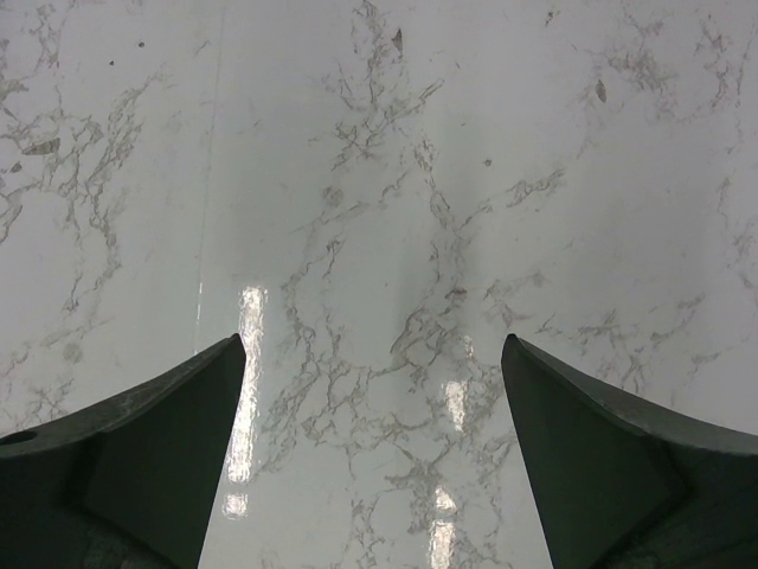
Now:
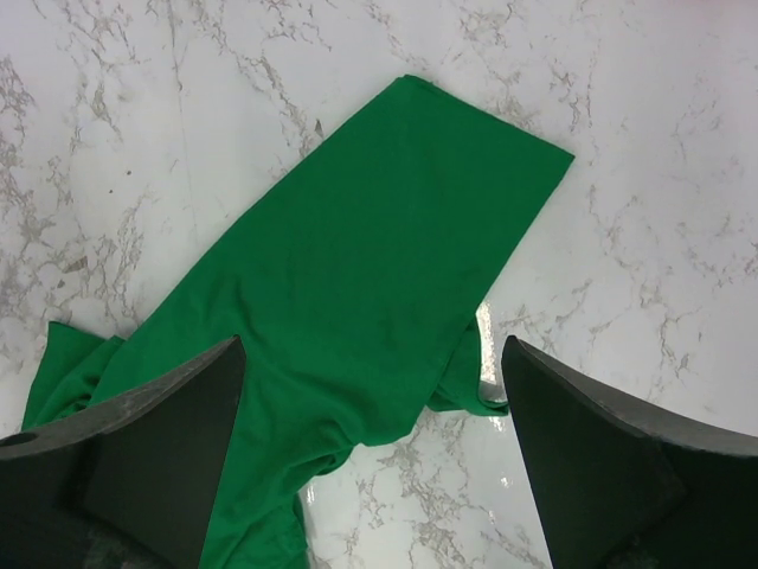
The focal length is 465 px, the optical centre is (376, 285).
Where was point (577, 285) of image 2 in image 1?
[685, 298]
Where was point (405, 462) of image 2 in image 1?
[422, 487]
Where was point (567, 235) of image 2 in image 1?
[684, 233]
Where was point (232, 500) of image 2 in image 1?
hidden
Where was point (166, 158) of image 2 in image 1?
[195, 37]
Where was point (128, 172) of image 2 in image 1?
[142, 45]
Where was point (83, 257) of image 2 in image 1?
[56, 140]
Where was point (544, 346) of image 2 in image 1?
[630, 368]
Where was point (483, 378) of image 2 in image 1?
hidden
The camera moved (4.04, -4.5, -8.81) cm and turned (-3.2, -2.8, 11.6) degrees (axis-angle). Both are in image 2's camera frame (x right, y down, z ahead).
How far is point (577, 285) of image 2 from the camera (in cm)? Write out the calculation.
In image 1: (685, 298)
Lens distortion: small
Corrected for the turn = (685, 298) rotated by (3.2, 2.8, -11.6) degrees = (713, 205)
Shift in x = 713 - 577 = 136 px
Pixels from centre = 713 - 376 = 337 px
Depth = (focal length * move right - pixels from centre * move ahead) / shift = (465 * 4.04 - 337 * (-8.81)) / 136 = (1878.6 - (-2968.97)) / 136 = 4847.57 / 136 = 35.6 cm
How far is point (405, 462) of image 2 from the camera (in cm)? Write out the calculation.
In image 1: (422, 487)
Lens distortion: small
Corrected for the turn = (422, 487) rotated by (3.2, 2.8, -11.6) degrees = (480, 443)
Shift in x = 480 - 405 = 75 px
Pixels from centre = 480 - 376 = 104 px
Depth = (focal length * move right - pixels from centre * move ahead) / shift = (465 * 4.04 - 104 * (-8.81)) / 75 = (1878.6 - (-916.24)) / 75 = 2794.84 / 75 = 37.3 cm
